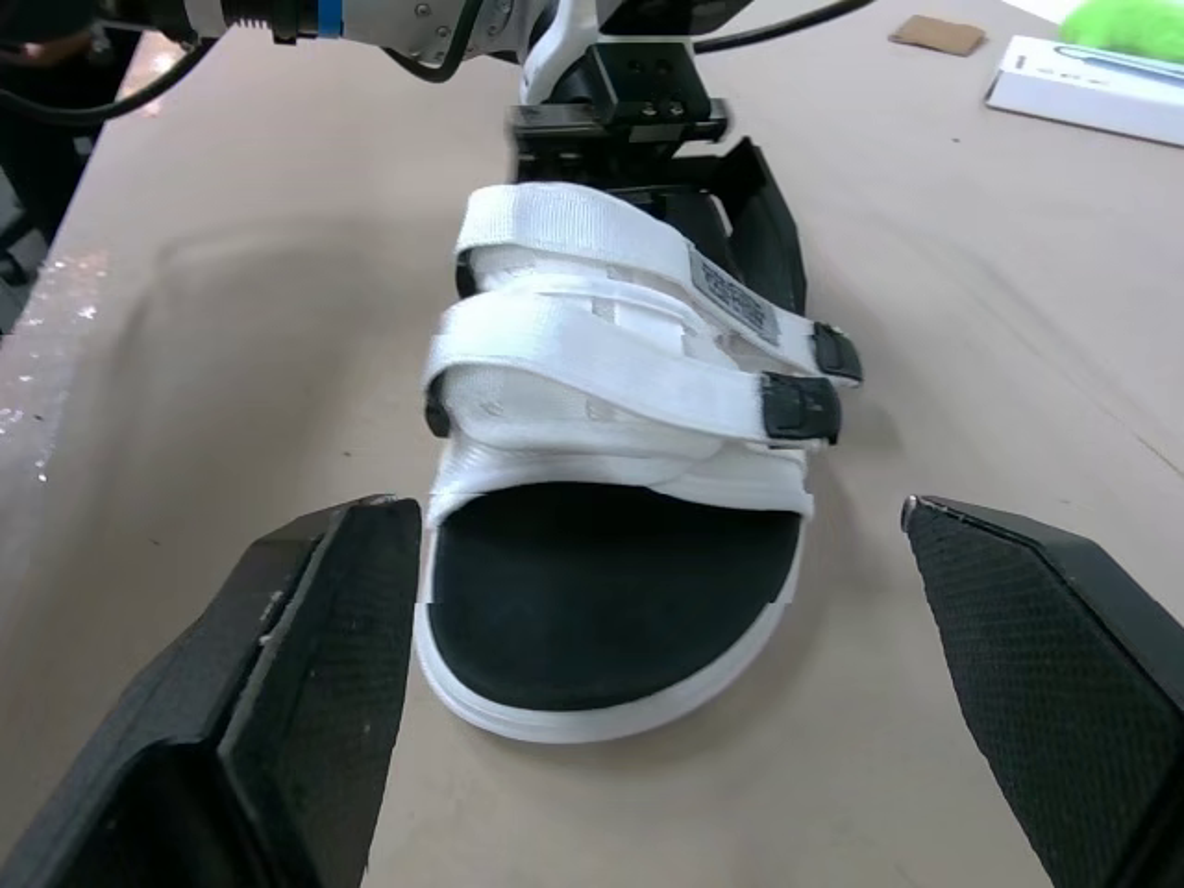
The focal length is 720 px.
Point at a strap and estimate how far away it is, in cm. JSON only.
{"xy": [544, 337], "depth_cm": 15.2}
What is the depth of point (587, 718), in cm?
15.2
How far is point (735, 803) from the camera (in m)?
0.156
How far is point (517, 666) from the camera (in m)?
0.157
